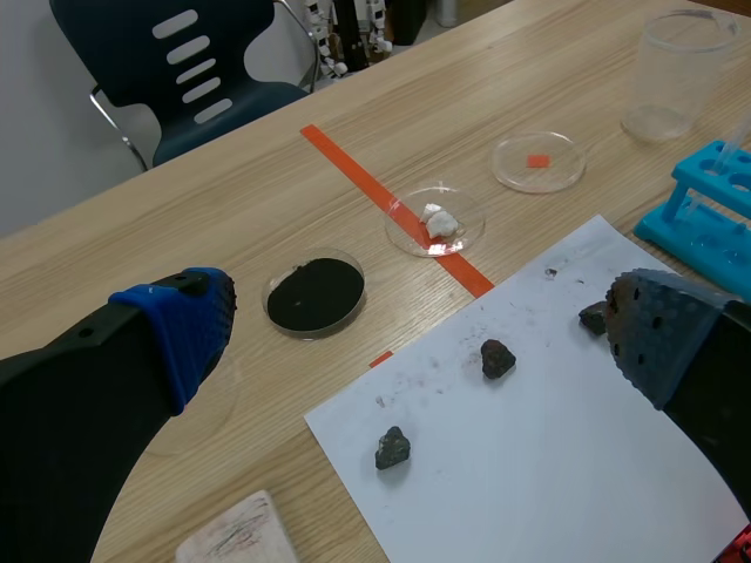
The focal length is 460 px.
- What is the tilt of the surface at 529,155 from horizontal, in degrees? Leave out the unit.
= 1
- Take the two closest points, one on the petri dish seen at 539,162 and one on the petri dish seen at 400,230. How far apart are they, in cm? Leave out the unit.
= 3.9
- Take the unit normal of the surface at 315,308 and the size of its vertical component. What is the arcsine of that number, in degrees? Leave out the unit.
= 87
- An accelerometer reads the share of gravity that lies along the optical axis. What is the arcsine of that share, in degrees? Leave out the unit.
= 51
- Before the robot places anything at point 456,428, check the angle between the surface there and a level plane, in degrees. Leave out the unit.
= 1
